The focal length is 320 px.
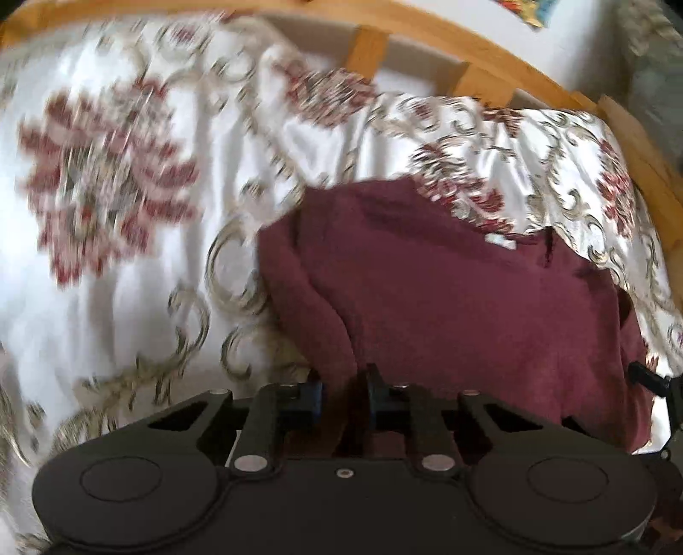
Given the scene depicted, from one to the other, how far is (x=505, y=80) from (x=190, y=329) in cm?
58.9

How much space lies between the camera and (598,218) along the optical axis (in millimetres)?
355

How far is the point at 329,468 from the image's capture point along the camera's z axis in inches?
2.37

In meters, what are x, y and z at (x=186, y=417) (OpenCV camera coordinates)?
(-0.047, 0.036, 0.081)

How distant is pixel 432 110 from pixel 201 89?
306 mm

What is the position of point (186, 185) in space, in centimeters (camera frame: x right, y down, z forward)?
(-12.3, -8.5, 21.5)

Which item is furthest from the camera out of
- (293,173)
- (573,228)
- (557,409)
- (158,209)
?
(573,228)

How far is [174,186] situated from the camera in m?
0.21

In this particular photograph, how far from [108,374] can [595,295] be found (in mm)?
472

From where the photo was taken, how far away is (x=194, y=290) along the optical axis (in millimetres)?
194

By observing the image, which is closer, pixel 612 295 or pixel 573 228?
pixel 612 295

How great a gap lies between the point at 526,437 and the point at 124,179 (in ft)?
0.87

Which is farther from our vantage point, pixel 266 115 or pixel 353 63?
pixel 353 63

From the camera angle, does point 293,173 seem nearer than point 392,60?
Yes

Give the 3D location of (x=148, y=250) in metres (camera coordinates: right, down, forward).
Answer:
(-0.132, -0.030, 0.184)

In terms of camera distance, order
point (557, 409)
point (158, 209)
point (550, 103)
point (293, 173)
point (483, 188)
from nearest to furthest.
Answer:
point (158, 209) < point (557, 409) < point (293, 173) < point (483, 188) < point (550, 103)

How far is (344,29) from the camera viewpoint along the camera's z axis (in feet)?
1.09

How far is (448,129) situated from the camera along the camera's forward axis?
1.247ft

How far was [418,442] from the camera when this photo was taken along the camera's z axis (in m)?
0.07

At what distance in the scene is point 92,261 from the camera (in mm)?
153

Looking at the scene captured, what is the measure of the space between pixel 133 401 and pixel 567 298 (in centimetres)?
40.5

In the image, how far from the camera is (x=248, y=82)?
0.28 meters
